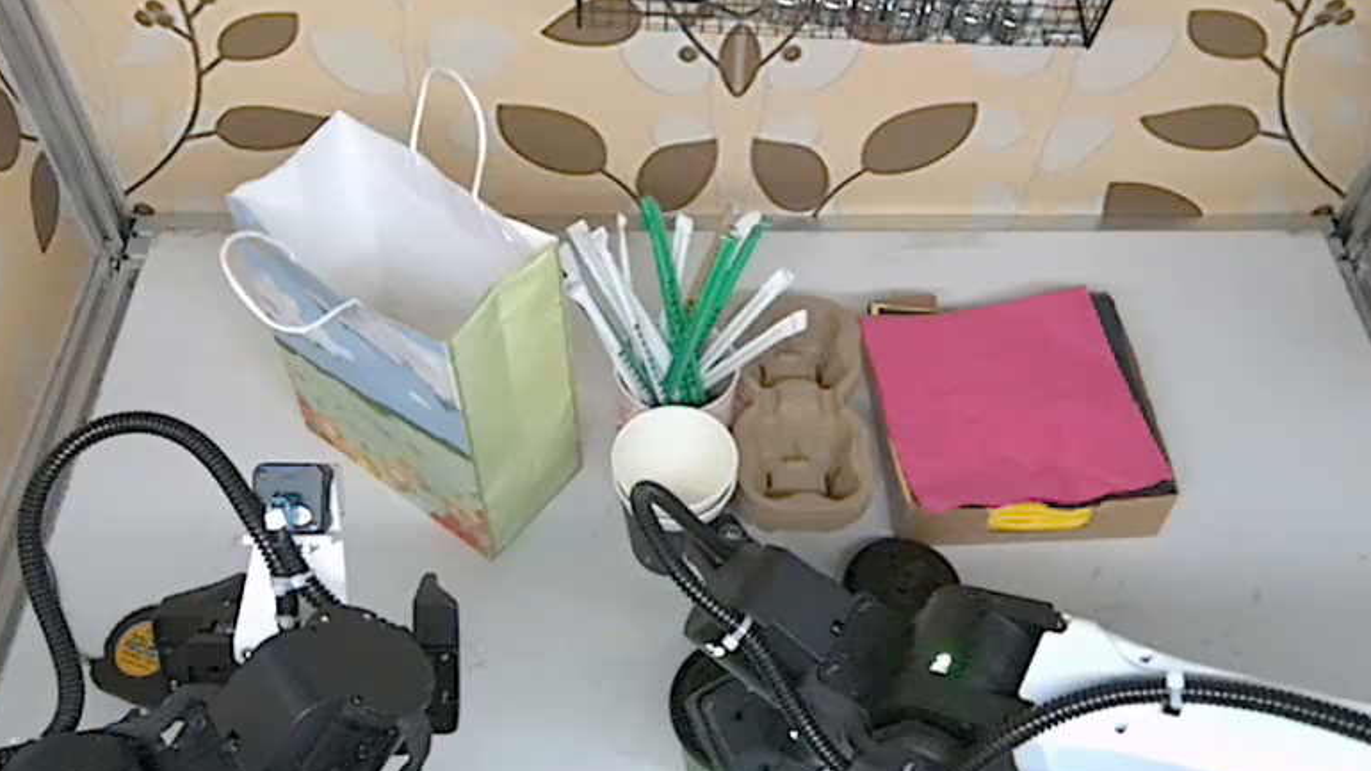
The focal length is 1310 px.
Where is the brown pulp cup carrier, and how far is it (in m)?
(803, 435), 1.016 m
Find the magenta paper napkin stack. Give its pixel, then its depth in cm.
(1026, 399), 104.8 cm
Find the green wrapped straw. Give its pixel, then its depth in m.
(684, 332), 0.982 m
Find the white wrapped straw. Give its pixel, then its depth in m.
(595, 266), 0.954 m
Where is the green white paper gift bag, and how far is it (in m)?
(431, 332), 0.817 m
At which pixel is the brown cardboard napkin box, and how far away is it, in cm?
(1115, 513), 99.3 cm
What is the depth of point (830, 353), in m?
1.075
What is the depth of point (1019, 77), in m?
1.141
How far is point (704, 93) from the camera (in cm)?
114.7
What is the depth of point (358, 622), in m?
0.510
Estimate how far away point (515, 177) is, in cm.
120.7
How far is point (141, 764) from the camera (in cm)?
50.2
